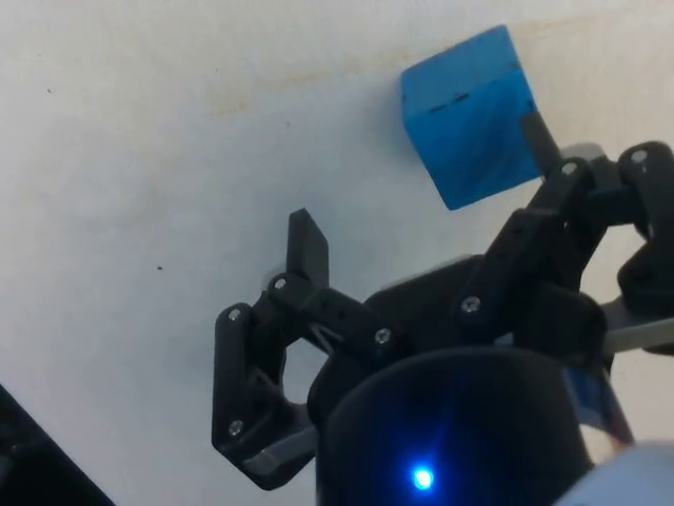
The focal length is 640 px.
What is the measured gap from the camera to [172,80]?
30.8 centimetres

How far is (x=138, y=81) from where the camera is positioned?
1.018 ft

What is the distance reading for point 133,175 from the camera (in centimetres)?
34.3

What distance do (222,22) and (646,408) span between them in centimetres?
34.9

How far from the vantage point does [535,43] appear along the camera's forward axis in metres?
0.28

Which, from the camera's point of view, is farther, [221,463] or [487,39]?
[221,463]

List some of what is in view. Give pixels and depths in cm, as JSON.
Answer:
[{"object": "blue cube", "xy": [473, 115], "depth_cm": 25.0}]

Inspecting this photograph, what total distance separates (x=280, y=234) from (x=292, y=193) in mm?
29

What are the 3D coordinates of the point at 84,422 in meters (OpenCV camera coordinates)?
(-0.189, 0.117, 0.479)

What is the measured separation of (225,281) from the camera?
1.257 ft

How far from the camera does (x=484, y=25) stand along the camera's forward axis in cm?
28.1

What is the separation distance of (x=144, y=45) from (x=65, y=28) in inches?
1.44

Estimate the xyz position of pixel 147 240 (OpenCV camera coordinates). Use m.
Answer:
(-0.110, -0.013, 0.369)

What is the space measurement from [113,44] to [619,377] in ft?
1.14

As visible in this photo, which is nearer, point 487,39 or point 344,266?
point 487,39

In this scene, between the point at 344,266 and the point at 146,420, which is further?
the point at 146,420

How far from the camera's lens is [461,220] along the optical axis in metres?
0.34

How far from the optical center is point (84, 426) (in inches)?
19.00
